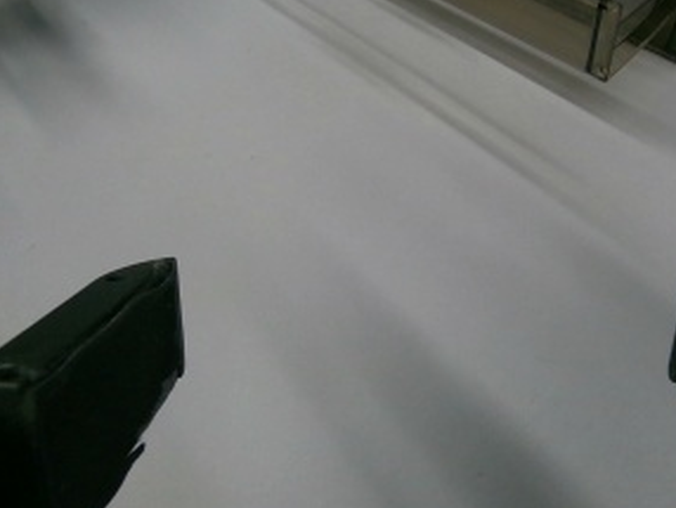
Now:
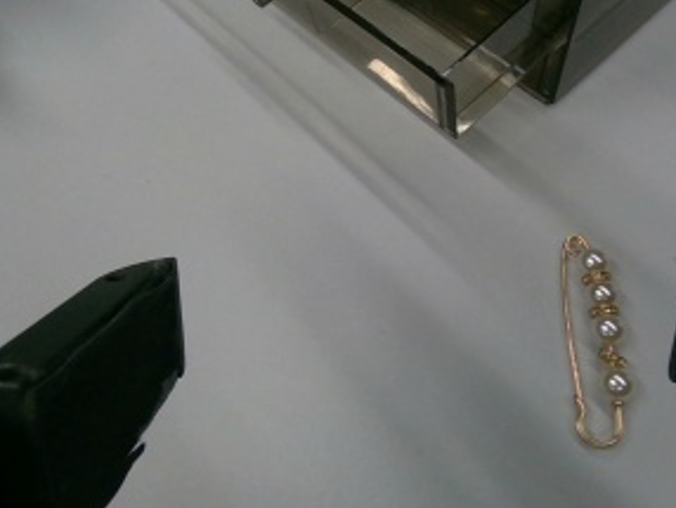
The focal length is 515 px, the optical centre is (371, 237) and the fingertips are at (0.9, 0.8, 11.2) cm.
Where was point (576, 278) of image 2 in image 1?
out of view
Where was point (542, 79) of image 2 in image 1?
[674, 35]
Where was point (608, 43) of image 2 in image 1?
out of view
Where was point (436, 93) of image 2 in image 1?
[594, 22]
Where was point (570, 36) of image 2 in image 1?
out of view
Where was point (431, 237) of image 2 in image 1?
[567, 197]
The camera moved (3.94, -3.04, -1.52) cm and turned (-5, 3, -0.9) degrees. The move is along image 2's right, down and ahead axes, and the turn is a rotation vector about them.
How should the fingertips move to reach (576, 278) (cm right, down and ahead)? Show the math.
In image 1: out of view, so can't triangulate
Depth by eye ≈ 19.2 cm
Right of the camera = (x - centre x) * depth / focal length = (576 - 371) * 19.2 / 515 = 7.6 cm
Down from the camera = (y - centre y) * depth / focal length = (278 - 237) * 19.2 / 515 = 1.5 cm
Offset = (right, down, depth) - fingertips = (7.6, 1.5, 19.2) - (0.9, 0.8, 11.2) = (6.7, 0.7, 8.0) cm
Between the fingers? no
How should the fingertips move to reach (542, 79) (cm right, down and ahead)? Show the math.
In image 1: (674, 35)
Lens distortion: small
Corrected for the turn = (674, 35) rotated by (5, -3, 0.9) degrees = (653, -7)
Shift in x = 653 - 542 = 111 px
Pixels from centre = 653 - 371 = 282 px
Depth = (focal length * move right - pixels from centre * move ahead) / shift = (515 * 3.94 - 282 * (-1.52)) / 111 = (2029.1 - (-428.64)) / 111 = 2457.74 / 111 = 22.1 cm
Right of the camera = (x - centre x) * depth / focal length = (542 - 371) * 22.1 / 515 = 7.3 cm
Down from the camera = (y - centre y) * depth / focal length = (79 - 237) * 22.1 / 515 = -6.8 cm
Offset = (right, down, depth) - fingertips = (7.3, -6.8, 22.1) - (0.9, 0.8, 11.2) = (6.4, -7.6, 10.9) cm
Between the fingers? no
